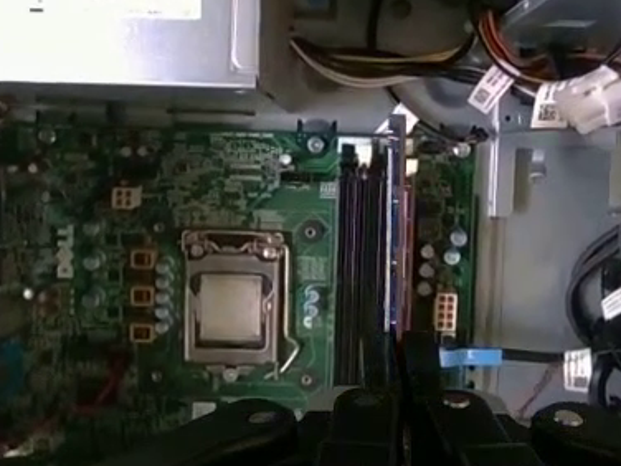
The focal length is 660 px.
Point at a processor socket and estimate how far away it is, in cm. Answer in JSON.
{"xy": [238, 280], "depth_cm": 32.1}
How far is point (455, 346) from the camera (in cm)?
31.8
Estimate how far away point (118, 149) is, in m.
0.320
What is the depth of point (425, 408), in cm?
12.1
